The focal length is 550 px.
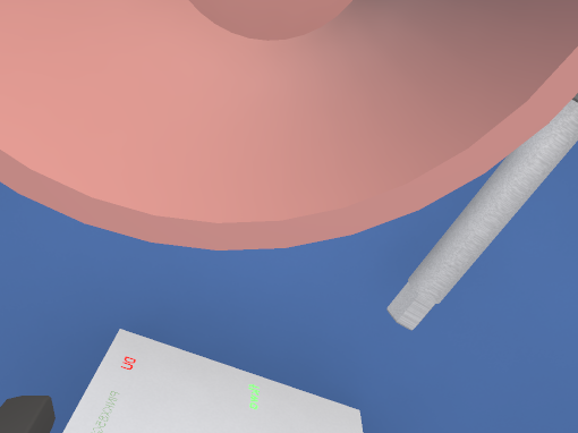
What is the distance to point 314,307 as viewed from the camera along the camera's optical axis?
15.9cm

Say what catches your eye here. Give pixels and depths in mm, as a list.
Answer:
- screwdriver [520,179]: 125 mm

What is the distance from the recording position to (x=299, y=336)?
0.163 m

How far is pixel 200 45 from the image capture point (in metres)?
0.109

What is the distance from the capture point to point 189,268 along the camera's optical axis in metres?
0.155

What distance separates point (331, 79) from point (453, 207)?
0.233ft

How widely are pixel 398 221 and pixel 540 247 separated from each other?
0.040 m

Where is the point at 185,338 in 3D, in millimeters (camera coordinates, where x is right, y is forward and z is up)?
(-31, 164, -37)

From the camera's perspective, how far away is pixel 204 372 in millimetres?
159

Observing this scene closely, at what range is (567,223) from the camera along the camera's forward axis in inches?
5.82

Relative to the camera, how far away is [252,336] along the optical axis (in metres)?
0.163

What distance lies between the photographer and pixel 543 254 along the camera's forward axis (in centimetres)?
15.1

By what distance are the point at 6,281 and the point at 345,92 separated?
0.409ft

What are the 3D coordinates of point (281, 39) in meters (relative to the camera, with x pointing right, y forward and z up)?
(-0.002, 0.128, 0.041)

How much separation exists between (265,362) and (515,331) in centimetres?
7.4
